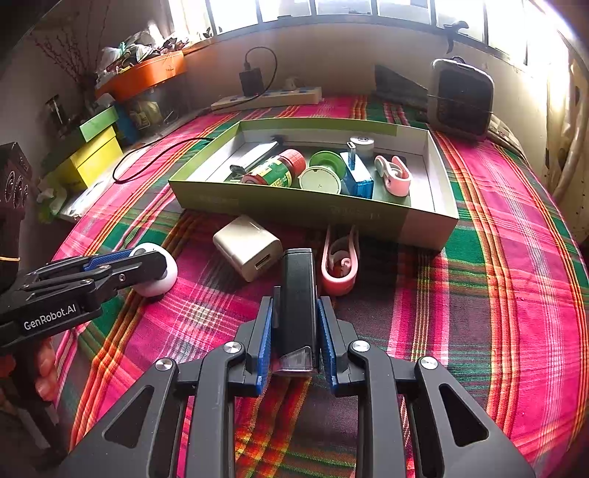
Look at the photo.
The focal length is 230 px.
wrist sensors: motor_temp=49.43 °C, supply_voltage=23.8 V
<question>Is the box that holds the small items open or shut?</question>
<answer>The box is open.</answer>
<question>Estimate the distance between the camera and the pink clip at (339, 265). Answer in centimeters. Round it. Just the number.</question>
<answer>14</answer>
<question>From where the camera is, is point (366, 380) the more distant one compared to the point at (162, 283)?</question>
<answer>No</answer>
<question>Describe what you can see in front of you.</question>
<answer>A gripper is around a small black object on a table with a colourful plaid cover, with a green-sided box of small items, a white block and a pink clip-like object nearby.</answer>
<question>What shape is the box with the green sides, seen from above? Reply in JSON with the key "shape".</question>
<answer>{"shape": "rectangular"}</answer>
<question>hey which is further back, the white charger block at (247, 246) or point (128, 101)</question>
<answer>point (128, 101)</answer>
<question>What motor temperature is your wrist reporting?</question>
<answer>49.43 °C</answer>
